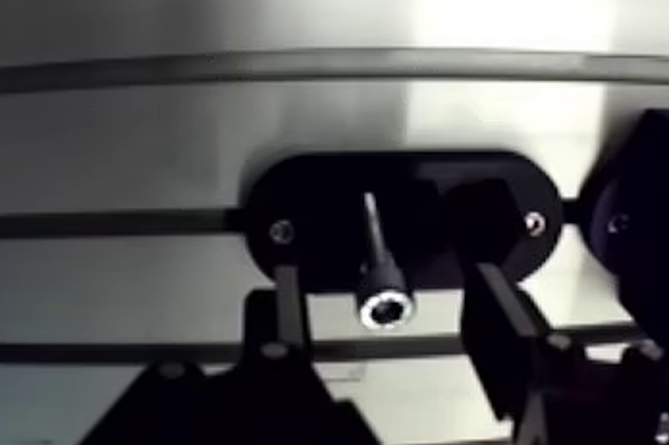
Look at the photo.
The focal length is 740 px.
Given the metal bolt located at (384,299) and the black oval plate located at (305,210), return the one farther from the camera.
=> the black oval plate
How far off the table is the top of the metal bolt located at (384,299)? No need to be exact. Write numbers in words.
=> six centimetres
